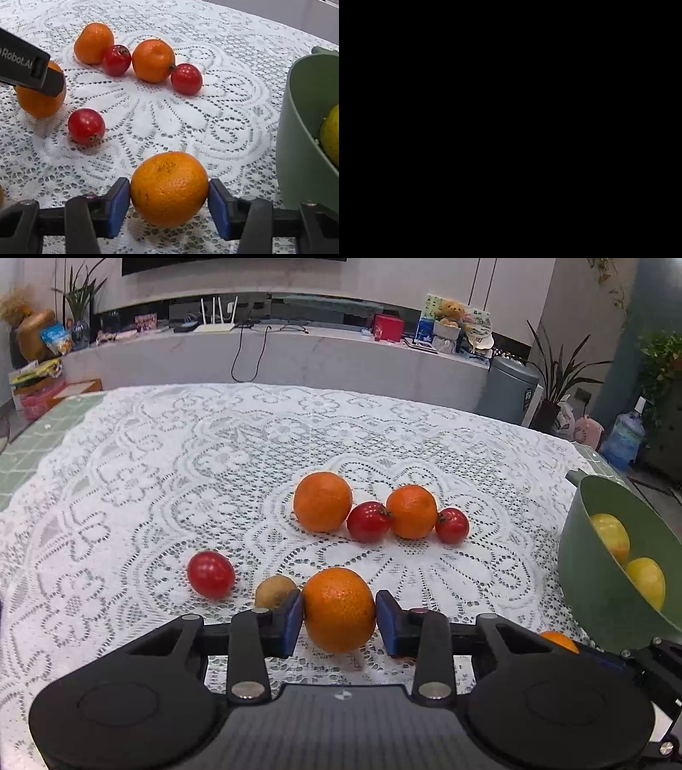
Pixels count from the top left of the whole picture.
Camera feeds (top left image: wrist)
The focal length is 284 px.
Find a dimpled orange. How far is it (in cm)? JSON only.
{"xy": [168, 189], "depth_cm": 13.2}
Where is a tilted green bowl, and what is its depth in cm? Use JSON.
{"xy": [298, 135], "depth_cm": 14.0}
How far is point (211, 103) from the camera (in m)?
0.273
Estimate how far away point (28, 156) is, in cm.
19.8
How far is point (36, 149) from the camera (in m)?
0.204
